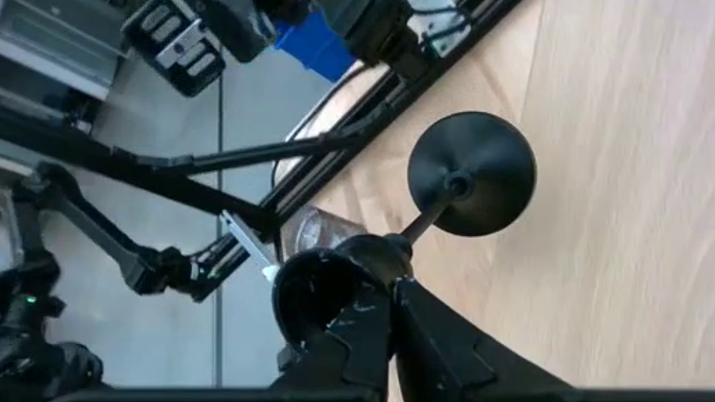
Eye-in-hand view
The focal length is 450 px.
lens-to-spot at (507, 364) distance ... 6.3 centimetres
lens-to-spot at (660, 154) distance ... 24.1 centimetres
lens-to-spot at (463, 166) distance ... 17.2 centimetres
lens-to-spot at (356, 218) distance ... 64.0 centimetres
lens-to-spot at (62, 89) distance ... 477.7 centimetres
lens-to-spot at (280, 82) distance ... 310.3 centimetres
